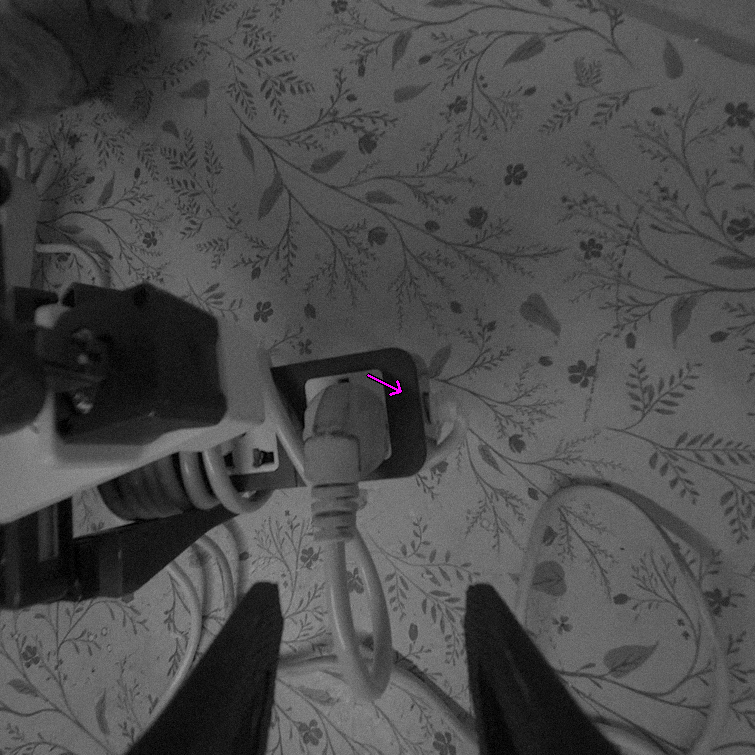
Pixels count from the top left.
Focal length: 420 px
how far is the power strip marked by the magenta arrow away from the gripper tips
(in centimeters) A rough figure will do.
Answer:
8
